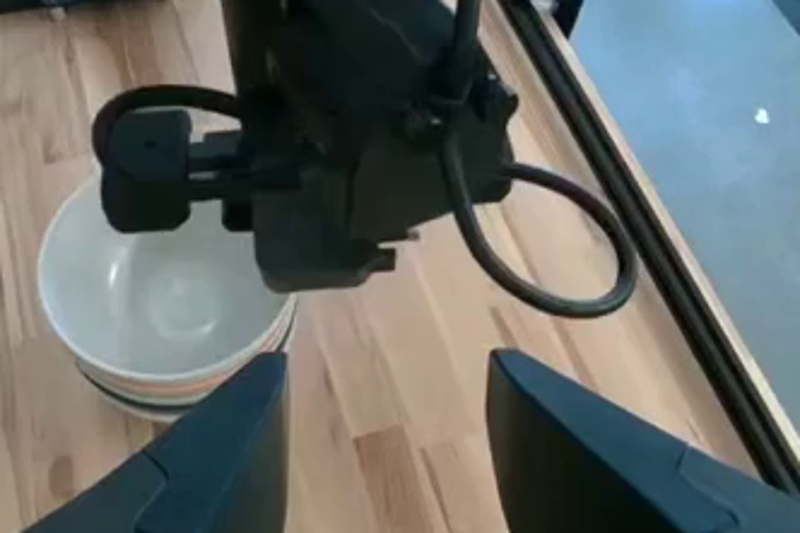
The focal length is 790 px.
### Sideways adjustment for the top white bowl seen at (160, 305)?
0.121m left.

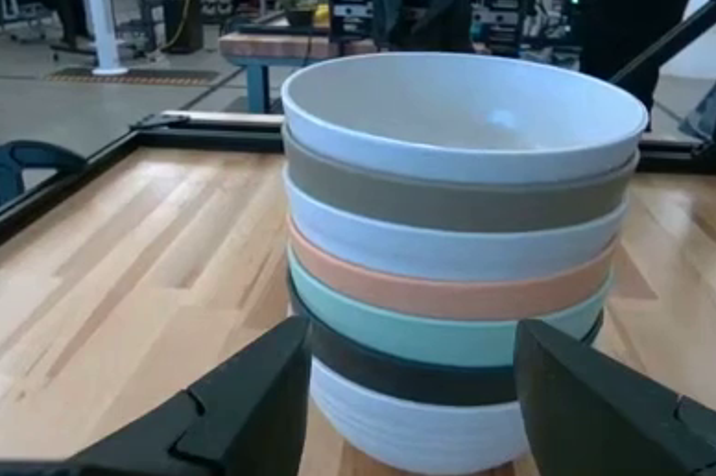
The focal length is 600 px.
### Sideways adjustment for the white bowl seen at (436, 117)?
0.025m right.

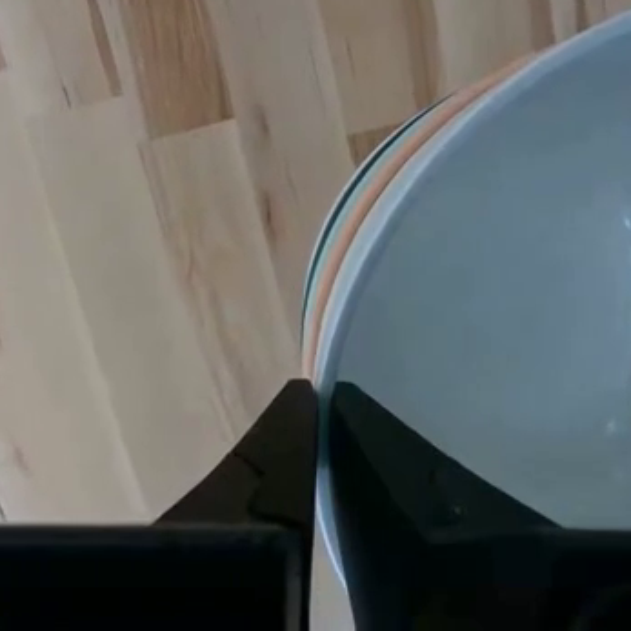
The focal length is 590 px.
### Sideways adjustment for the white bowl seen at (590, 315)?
0.067m right.

